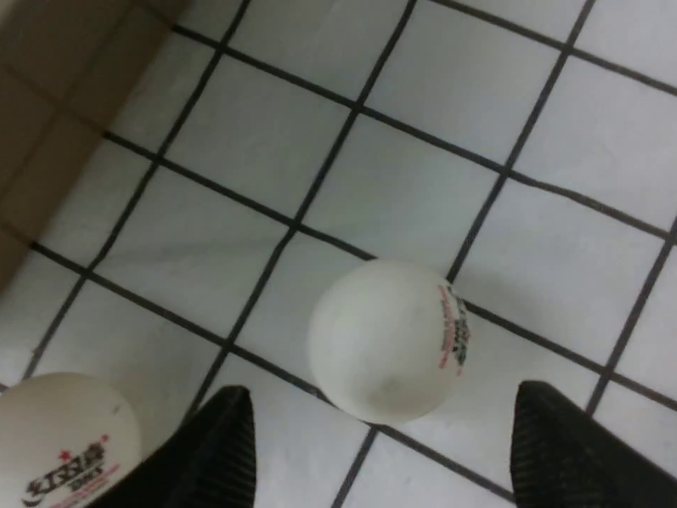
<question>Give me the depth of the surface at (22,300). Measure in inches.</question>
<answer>roughly 7.5 in</answer>
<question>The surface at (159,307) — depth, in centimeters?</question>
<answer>roughly 18.5 cm</answer>
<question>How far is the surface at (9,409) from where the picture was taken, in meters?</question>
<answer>roughly 0.151 m</answer>
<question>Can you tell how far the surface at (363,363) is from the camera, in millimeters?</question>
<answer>roughly 141 mm</answer>
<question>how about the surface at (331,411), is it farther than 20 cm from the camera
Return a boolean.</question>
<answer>false</answer>
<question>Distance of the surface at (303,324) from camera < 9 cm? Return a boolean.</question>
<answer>false</answer>
